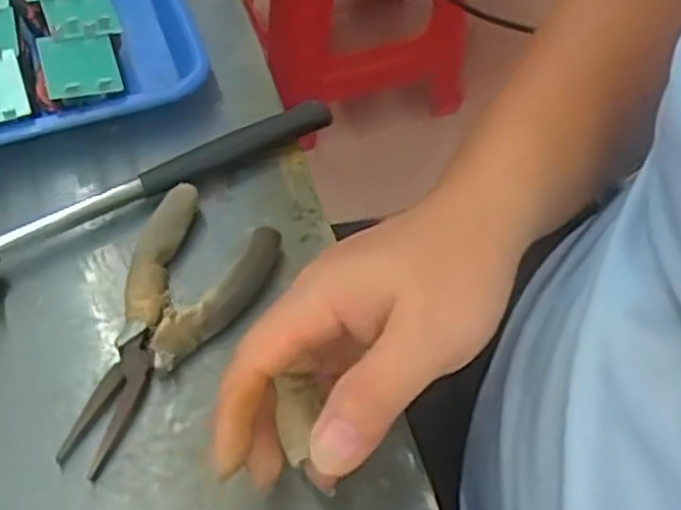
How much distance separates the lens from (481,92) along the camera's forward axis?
147.1 centimetres

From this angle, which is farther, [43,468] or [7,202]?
[7,202]

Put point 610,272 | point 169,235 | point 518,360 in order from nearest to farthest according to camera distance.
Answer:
point 610,272 → point 518,360 → point 169,235

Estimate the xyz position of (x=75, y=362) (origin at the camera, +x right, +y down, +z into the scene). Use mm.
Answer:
(-144, 57, 427)

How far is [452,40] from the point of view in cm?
136.9

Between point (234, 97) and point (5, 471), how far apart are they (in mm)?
271

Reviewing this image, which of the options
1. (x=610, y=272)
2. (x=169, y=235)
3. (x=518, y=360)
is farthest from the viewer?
(x=169, y=235)

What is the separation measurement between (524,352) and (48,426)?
0.241m

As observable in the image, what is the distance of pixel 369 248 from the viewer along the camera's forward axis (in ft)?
1.102

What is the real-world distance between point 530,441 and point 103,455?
0.204 m

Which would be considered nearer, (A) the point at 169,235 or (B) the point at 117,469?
(B) the point at 117,469

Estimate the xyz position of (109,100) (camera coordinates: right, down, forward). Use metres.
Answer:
(-0.144, -0.096, 0.471)

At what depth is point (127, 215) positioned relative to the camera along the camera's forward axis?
0.471 m

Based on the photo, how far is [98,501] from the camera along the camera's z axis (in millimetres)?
394

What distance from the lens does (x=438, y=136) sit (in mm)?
1480

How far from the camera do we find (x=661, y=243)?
313mm

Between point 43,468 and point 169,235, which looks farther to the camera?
point 169,235

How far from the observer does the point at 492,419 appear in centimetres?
39.4

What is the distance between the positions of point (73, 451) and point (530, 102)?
28.5cm

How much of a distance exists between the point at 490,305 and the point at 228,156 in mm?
220

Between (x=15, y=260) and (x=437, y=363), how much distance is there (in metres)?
0.266

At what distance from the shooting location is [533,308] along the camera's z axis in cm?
36.4

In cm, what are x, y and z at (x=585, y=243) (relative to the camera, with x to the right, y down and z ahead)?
(10.3, -0.7, 34.9)
